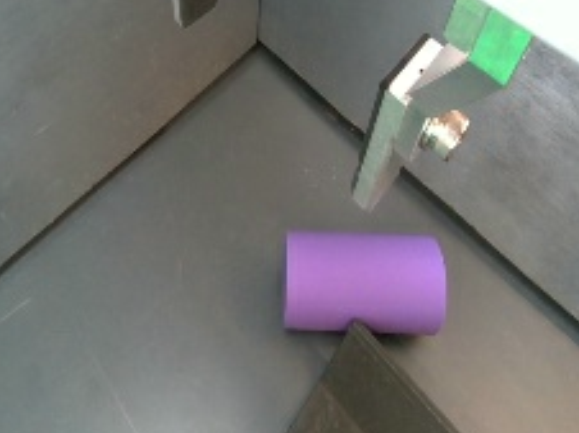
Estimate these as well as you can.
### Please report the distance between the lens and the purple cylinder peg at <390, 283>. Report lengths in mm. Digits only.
248

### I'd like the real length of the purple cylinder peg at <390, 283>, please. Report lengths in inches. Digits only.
3.8

